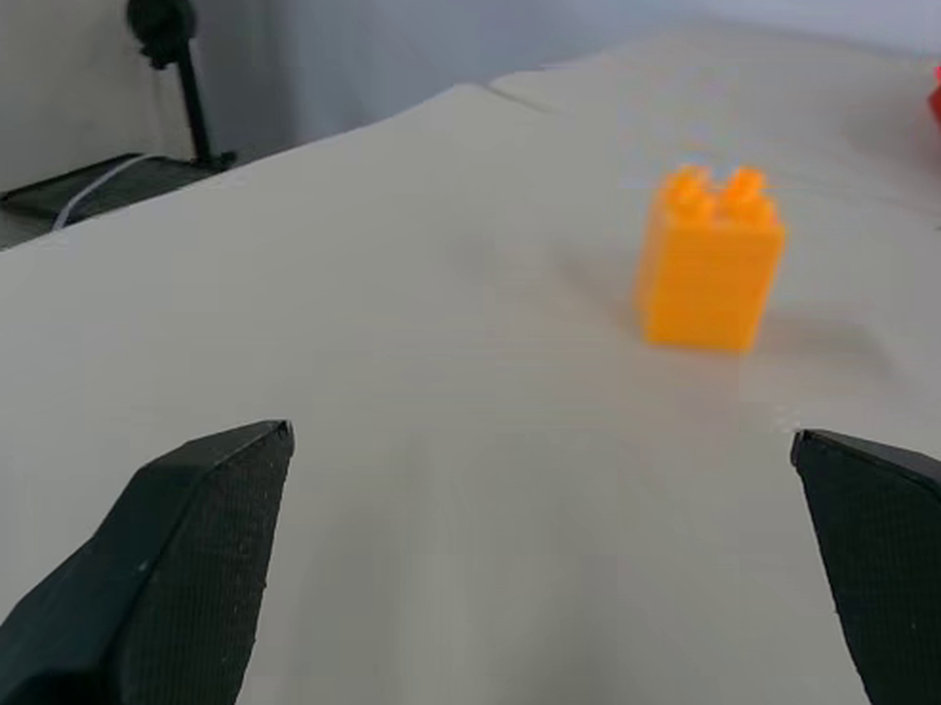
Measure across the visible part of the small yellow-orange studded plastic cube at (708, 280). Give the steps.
True size ≈ 4.7 cm
Edges: (697, 347), (724, 185)
Apparent size = sqrt((724 - 697)^2 + (347 - 185)^2) = 164 px
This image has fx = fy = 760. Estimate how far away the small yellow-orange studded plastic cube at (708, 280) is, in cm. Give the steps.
Distance from the camera = focal length * true size / apparent size = 760 * 4.7 / 164 = 21.8 cm
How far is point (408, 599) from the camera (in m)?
0.133
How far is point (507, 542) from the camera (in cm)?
14.6
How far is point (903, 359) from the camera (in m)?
0.211
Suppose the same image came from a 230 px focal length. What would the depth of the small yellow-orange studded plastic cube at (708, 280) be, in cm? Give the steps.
Distance from the camera = focal length * true size / apparent size = 230 * 4.7 / 164 = 6.6 cm
